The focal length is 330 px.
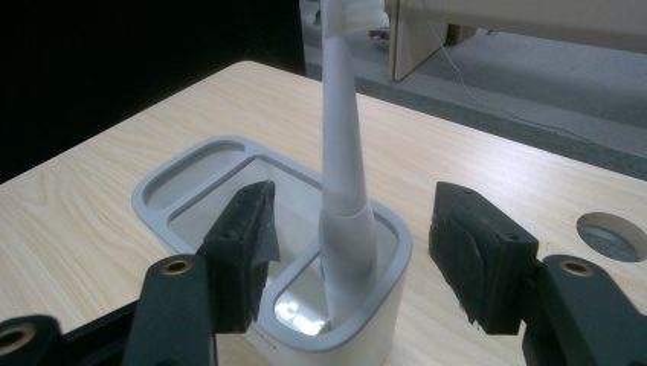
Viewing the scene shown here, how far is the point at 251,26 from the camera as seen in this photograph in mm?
1164

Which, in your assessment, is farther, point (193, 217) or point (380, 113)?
point (380, 113)

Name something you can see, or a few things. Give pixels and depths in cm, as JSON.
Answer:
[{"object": "toothbrush", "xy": [341, 153], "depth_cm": 9.7}, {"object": "holder", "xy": [164, 186], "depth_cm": 18.9}]

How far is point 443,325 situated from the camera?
226 mm

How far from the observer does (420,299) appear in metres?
0.239

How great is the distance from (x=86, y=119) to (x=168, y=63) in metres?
0.275

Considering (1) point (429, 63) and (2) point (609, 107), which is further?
(1) point (429, 63)

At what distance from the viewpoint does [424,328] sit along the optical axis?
0.225 m

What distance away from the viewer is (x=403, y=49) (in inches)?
58.73

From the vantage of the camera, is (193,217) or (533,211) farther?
(533,211)

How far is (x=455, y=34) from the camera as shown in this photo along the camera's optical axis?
1.748m

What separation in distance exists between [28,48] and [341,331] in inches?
36.22

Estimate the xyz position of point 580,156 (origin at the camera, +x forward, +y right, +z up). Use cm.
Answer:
(116.4, 91.1, 9.4)

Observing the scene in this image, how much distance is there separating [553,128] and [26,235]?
153.3 centimetres

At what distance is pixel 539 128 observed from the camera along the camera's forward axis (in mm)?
1277

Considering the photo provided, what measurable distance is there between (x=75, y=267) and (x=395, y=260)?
0.948 ft

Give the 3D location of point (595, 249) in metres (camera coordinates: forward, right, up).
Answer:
(0.258, 0.214, -0.052)

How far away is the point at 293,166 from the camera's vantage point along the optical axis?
7.31 inches
